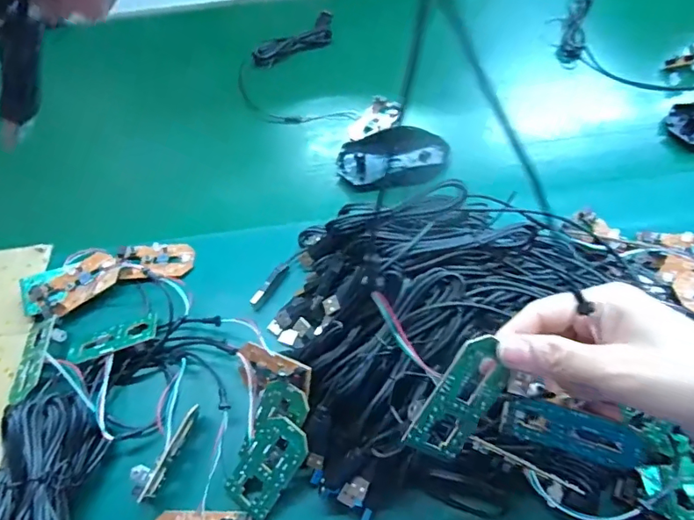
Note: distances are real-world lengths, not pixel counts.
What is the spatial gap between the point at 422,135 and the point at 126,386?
0.368m

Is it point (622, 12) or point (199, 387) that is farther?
point (622, 12)

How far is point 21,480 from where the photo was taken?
12.42 inches

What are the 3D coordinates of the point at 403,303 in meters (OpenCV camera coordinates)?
(0.038, 0.029, 0.332)

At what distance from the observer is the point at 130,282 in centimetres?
43.7

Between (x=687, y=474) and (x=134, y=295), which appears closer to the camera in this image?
(x=687, y=474)

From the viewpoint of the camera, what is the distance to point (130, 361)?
1.285 ft

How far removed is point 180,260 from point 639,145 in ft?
1.584

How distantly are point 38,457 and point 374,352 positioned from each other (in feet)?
0.753

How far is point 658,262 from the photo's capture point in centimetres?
42.2

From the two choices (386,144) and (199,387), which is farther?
(386,144)

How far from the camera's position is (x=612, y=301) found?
243 mm

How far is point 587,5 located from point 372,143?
35.4cm

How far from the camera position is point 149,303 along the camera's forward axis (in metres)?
0.423

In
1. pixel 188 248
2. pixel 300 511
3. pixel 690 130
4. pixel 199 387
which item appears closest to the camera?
pixel 300 511

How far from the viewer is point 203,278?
1.452 feet

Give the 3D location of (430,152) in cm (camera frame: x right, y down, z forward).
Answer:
(8.8, -11.2, 51.7)

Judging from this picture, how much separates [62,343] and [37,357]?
0.028 meters

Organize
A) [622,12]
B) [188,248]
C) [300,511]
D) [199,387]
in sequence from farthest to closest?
[622,12]
[188,248]
[199,387]
[300,511]

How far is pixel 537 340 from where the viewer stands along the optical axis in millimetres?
241

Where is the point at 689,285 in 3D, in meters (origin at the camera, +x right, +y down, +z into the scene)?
(0.254, 0.019, 0.368)

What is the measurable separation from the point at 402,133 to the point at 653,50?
423 millimetres

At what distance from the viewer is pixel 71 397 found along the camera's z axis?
1.167 ft
